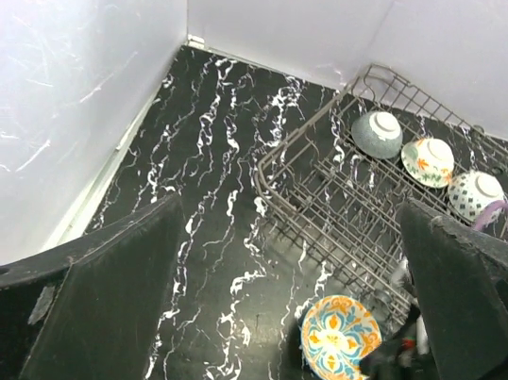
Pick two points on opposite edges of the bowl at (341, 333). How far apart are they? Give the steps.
True size ≈ 11.8 cm
Edges: (301, 338), (381, 338)
Apparent size = 381 − 301 = 80 px
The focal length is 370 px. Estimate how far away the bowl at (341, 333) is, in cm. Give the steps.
Depth = focal length × true size / apparent size = 370 × 11.8 / 80 = 54.6 cm
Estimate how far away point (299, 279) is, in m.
0.609
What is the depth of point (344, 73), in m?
0.869
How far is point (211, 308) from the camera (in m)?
0.551
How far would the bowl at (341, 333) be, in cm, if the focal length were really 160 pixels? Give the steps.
Depth = focal length × true size / apparent size = 160 × 11.8 / 80 = 23.6 cm
